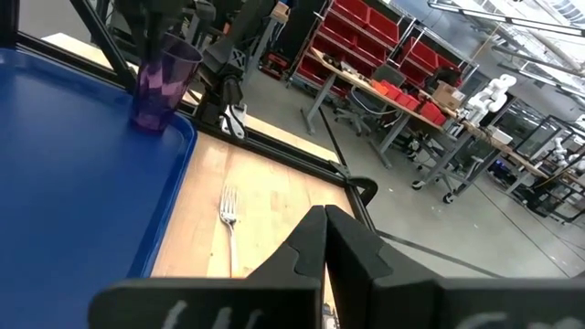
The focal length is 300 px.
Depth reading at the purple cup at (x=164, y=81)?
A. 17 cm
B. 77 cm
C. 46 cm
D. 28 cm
C. 46 cm
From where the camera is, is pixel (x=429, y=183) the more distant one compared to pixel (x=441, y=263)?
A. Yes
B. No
A. Yes
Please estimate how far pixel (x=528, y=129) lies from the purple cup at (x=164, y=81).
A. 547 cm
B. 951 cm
A. 547 cm
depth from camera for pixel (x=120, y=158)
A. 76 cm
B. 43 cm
B. 43 cm
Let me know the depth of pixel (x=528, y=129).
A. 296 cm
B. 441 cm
B. 441 cm
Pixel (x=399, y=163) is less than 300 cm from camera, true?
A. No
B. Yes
A. No
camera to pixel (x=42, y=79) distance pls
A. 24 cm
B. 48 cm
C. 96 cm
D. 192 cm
B. 48 cm
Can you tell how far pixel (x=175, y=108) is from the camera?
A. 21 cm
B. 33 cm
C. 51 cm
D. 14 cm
C. 51 cm
